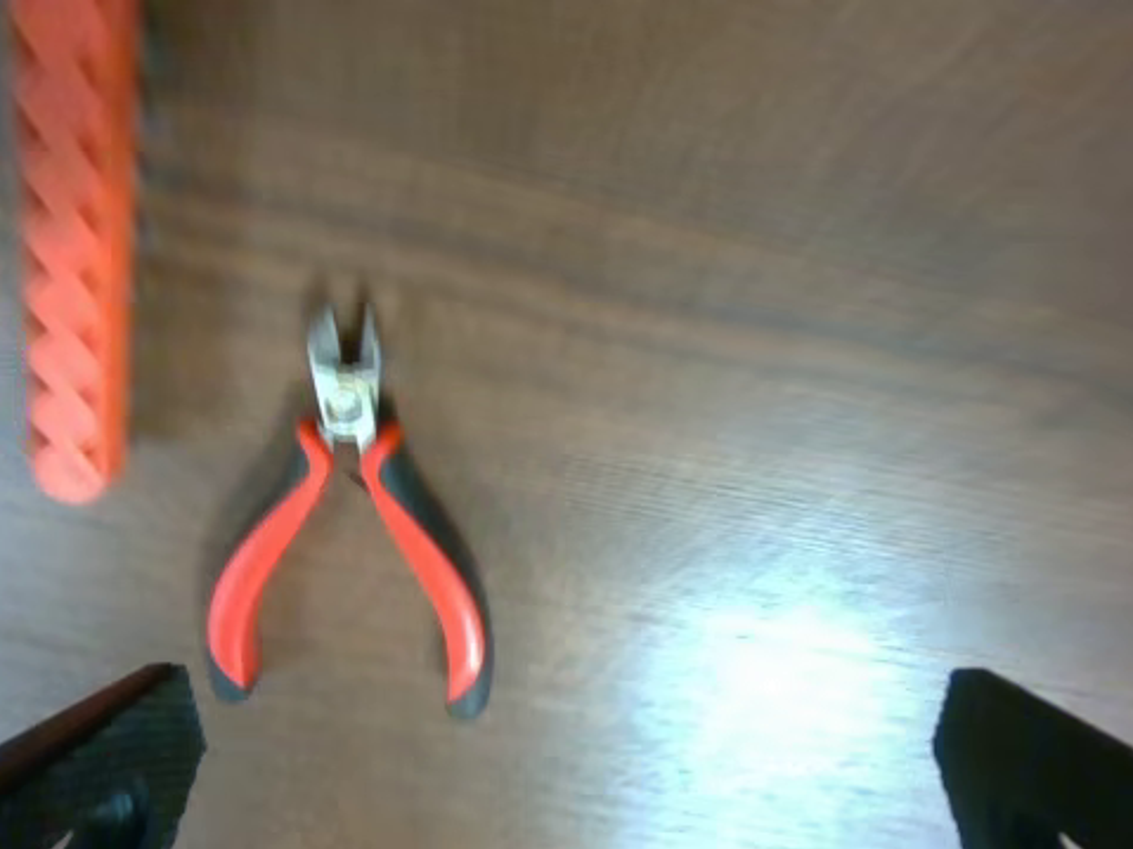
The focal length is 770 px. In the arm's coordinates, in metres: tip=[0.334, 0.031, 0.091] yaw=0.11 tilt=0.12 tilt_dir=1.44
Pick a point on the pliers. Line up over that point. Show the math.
Pliers: pixel (353, 422)
Going straight down, the gripper lands at: (549, 442)
Offset right in the picture ≈ -0.044 m
Offset up in the picture ≈ 0.009 m
Picture right, in the arm's axes = (cos(yaw), sin(yaw)) = (cos(0.11), sin(0.11)) = (0.994, 0.110)
Picture up, in the arm's axes = (-sin(yaw), cos(yaw)) = (-0.110, 0.994)
Move = offset right × picture right + offset up × picture up = -0.044 × (0.994, 0.110) + 0.009 × (-0.110, 0.994) = (-0.045, 0.004) m
New position = tip + move = (0.334, 0.031) + (-0.045, 0.004) = (0.289, 0.035) m
Length of the move = √((-0.045)² + 0.004²) = 0.045 m
Lined up already (within 0.02 m)? 0.045 ≥ 0.02, so no
